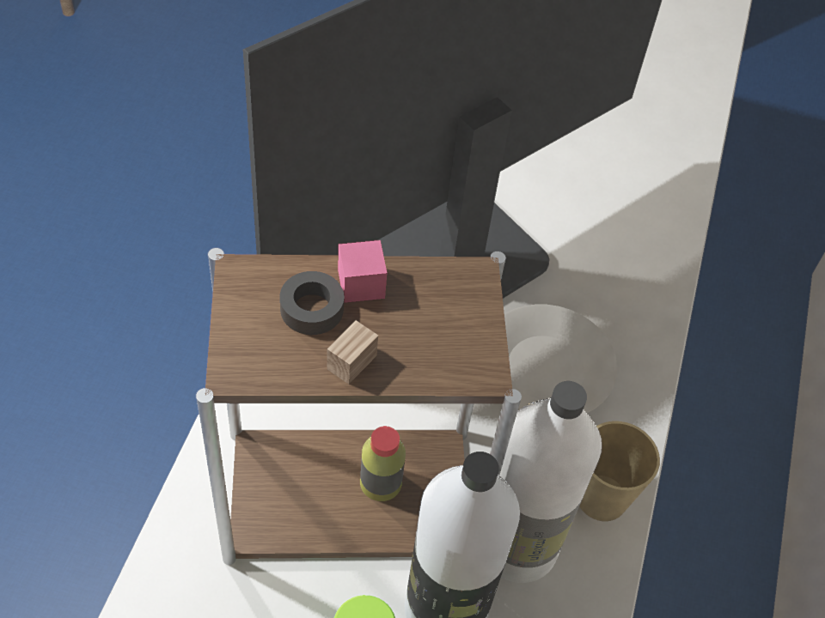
(1) How far apart, point to point, are the bottle at (x=461, y=541) and the spot at (x=137, y=478)? No need to be exact.
Solution: Approx. 4 feet.
(2) Depth to the monitor at (x=426, y=118), please. No need to be exact.
Solution: Approx. 4 feet.
(3) depth of the spot at (x=555, y=118)
No need to be exact.
Solution: Approx. 4 feet.
